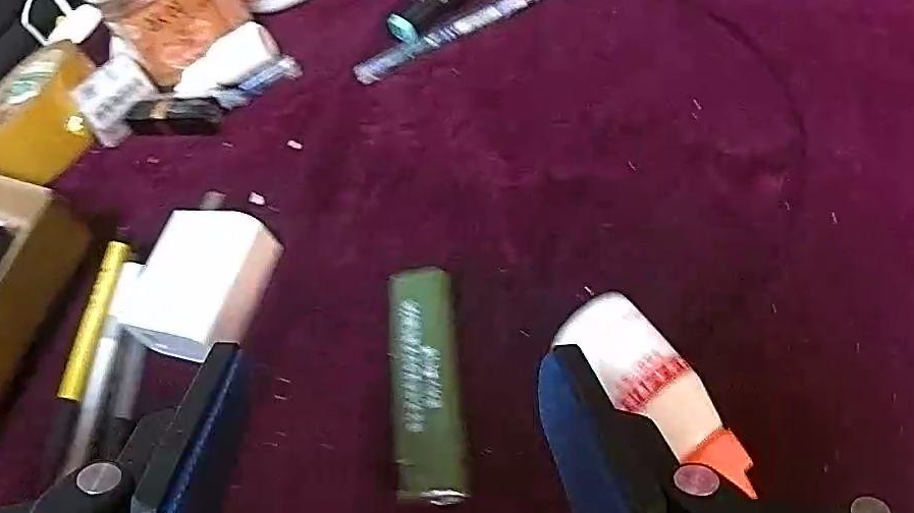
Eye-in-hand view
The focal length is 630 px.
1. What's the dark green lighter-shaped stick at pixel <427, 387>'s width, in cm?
2.1 centimetres
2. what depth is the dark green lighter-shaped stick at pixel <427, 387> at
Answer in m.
0.184 metres
